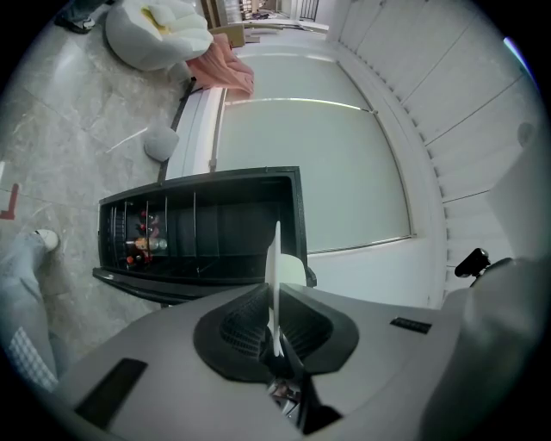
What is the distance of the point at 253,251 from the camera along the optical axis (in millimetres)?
630

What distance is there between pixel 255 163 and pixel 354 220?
994 millimetres

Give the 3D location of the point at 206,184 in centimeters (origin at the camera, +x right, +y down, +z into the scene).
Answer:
(-22.4, -11.7, 38.2)

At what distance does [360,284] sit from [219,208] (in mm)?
1048

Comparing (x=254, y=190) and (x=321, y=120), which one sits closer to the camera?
(x=254, y=190)

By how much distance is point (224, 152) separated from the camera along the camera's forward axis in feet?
3.566

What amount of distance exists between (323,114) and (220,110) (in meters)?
1.149

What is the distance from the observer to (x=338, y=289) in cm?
77.2

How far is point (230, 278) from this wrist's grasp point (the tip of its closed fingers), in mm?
311

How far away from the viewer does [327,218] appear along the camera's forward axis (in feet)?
3.330

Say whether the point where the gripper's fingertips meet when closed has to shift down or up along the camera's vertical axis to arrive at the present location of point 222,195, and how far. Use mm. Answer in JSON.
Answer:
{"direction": "up", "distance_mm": 156}

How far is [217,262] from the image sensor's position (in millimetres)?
525

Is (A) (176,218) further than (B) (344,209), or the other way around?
(B) (344,209)

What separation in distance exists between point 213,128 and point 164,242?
1206 millimetres

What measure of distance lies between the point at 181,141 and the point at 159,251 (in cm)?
92.6

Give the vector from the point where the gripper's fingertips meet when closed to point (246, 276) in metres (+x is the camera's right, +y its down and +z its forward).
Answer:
(-0.096, 0.116, 0.265)

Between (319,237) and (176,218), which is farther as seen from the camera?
(319,237)

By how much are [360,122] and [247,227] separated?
1768mm

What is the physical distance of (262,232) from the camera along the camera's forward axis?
63.8cm

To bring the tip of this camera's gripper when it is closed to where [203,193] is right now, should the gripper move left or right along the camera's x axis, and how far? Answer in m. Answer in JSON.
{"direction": "left", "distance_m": 0.275}

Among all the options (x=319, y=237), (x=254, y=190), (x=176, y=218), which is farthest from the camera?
(x=319, y=237)

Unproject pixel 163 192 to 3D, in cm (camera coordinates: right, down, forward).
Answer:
(-40.5, -10.2, 37.7)

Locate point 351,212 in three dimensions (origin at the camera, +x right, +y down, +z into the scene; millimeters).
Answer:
(659, -74, 1030)

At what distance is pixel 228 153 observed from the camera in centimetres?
108.5

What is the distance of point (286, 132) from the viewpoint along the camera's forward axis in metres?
1.112

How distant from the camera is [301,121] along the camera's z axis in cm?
113.5

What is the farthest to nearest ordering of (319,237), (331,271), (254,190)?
(319,237), (331,271), (254,190)
